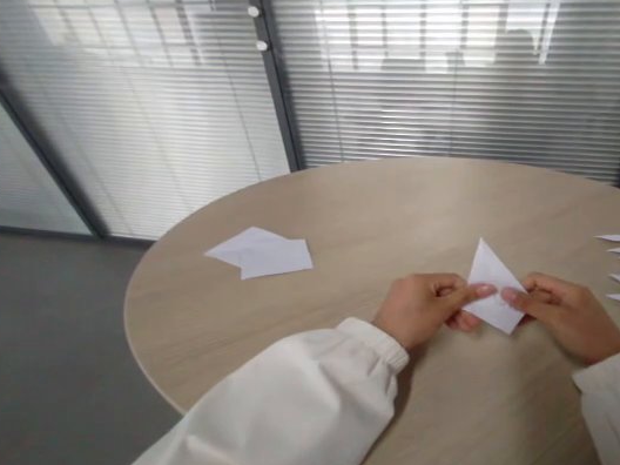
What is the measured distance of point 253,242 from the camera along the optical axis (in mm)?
591

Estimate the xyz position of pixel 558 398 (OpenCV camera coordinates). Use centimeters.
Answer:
(20.1, 18.6, 27.7)

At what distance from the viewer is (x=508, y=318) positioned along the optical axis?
31.5 cm

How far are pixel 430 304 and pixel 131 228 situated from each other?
2146mm

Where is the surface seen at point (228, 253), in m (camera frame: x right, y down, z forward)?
(-0.105, 0.036, 0.574)

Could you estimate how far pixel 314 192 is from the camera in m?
0.76

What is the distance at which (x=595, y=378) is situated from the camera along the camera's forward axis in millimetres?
241

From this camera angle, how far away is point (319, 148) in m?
1.33

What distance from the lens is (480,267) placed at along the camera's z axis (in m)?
0.33

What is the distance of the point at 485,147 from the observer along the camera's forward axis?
159.2cm

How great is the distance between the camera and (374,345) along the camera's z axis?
29.6 cm

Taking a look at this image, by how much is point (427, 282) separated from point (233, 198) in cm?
50.2

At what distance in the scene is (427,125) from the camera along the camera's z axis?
183.0 cm

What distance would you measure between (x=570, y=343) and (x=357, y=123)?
73.67 inches

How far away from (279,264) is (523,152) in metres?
1.48

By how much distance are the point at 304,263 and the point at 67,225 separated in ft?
7.14

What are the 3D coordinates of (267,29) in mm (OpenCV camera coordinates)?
(-117, -760, 1098)
